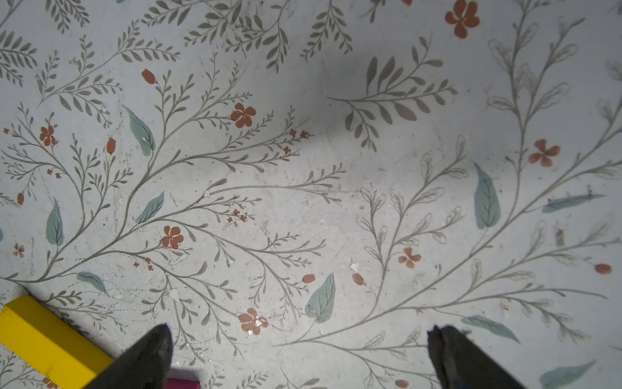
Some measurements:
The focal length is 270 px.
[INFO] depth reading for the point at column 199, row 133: 16.5 centimeters
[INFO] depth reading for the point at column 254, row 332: 18.3 centimeters
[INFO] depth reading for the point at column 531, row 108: 14.1 centimeters
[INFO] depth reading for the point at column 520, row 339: 16.3 centimeters
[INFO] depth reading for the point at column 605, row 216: 14.7 centimeters
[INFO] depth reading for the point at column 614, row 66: 13.4 centimeters
